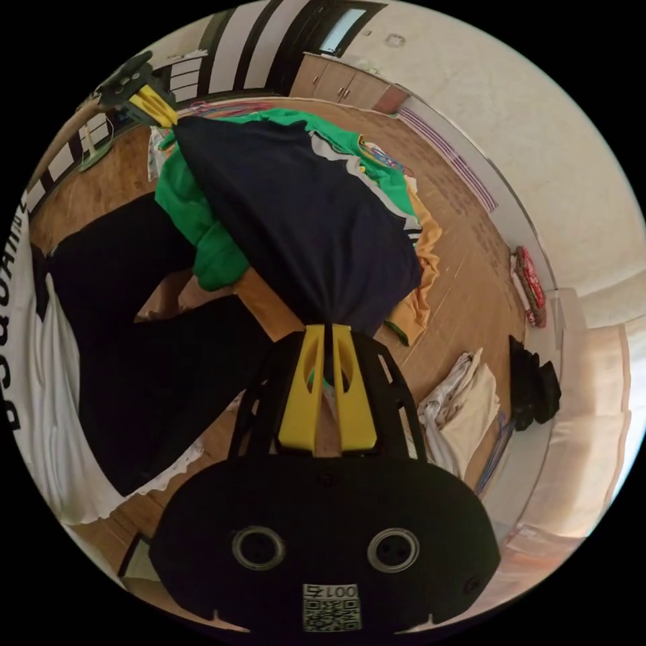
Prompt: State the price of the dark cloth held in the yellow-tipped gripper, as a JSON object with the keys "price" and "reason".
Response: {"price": null, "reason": "The photo shows no price for the cloth, so it can't be told."}

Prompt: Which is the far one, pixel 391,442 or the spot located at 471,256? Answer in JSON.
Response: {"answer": "spot located at 471,256"}

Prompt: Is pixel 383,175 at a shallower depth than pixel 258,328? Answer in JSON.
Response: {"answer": false}

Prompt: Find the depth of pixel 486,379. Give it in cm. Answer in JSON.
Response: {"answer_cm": 43.1}

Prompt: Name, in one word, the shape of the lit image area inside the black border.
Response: Circular

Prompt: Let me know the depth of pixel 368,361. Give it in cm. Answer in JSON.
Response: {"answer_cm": 8.8}

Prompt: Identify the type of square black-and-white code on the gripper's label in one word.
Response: QR

